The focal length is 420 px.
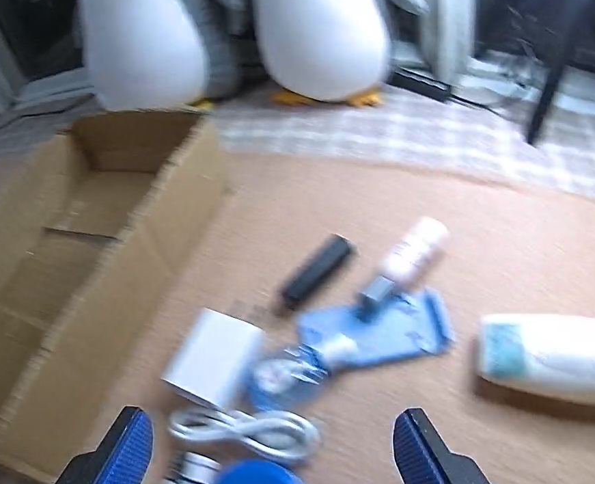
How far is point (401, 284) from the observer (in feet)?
0.75

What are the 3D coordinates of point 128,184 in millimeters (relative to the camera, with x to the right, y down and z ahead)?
(-144, -53, 344)

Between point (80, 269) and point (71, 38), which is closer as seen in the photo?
point (80, 269)

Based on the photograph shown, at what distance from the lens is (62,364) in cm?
17.7

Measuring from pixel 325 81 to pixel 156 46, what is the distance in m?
0.16

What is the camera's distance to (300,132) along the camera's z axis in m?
0.37

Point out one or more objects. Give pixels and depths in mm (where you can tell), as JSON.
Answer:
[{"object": "coiled white cable", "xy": [248, 433]}, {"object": "box", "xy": [132, 266], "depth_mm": 222}, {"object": "white charger", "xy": [211, 355], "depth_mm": 206}, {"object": "small pink-white bottle", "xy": [406, 259], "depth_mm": 232}, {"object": "blue packet", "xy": [378, 331], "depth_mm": 222}, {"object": "black stick", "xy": [316, 269], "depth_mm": 244}]

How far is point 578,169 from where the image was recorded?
0.30 metres

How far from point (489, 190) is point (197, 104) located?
296 mm

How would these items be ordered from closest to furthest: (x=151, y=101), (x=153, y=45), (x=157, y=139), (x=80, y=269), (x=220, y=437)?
(x=220, y=437) → (x=80, y=269) → (x=157, y=139) → (x=153, y=45) → (x=151, y=101)

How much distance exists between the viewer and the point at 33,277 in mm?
293

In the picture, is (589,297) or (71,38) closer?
(589,297)

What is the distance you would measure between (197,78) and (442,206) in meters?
0.26

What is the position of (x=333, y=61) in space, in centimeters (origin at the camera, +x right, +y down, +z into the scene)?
(3.3, -15.7, 34.4)

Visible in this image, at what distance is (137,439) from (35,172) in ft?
1.03

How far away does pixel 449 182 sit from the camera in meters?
0.30

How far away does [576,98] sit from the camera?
36.8cm

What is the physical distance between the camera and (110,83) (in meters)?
0.39
